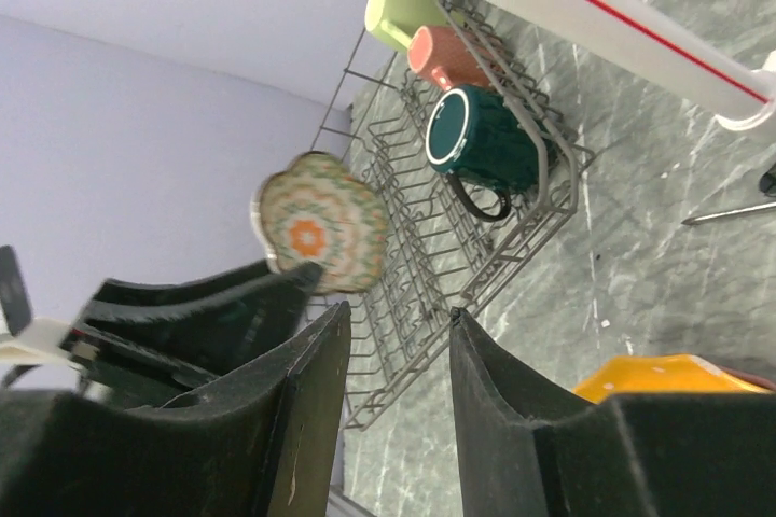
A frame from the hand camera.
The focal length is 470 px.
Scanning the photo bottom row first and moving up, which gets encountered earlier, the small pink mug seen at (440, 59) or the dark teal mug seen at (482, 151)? the dark teal mug
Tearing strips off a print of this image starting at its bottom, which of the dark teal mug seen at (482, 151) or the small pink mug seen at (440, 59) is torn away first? the dark teal mug
